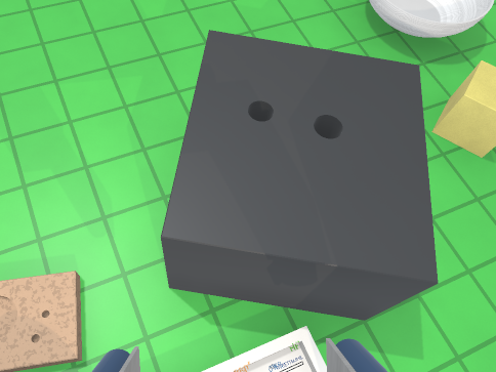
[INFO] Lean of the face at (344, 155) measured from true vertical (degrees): 90
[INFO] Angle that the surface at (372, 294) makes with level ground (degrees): 90
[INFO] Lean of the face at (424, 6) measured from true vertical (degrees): 89
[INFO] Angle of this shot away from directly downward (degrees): 31
